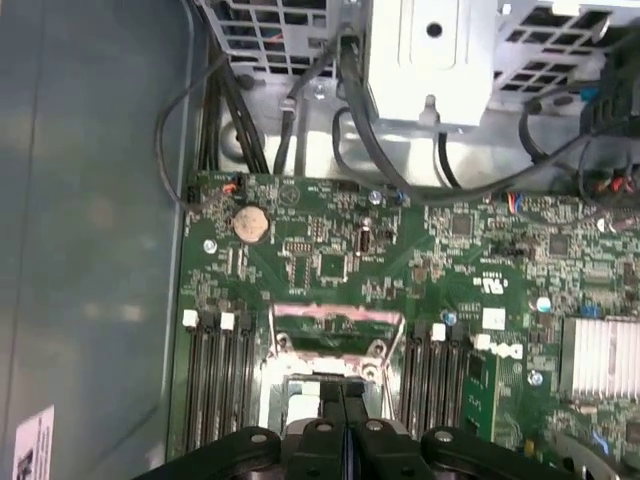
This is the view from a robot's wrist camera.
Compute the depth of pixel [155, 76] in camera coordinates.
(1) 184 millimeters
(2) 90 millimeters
1
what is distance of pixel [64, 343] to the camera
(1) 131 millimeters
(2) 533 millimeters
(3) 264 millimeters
1
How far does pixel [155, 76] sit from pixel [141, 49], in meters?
0.017 meters.
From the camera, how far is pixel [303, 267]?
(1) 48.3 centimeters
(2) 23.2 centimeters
2
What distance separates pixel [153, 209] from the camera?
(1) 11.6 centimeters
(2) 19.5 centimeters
2
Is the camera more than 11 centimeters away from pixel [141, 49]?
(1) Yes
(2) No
1
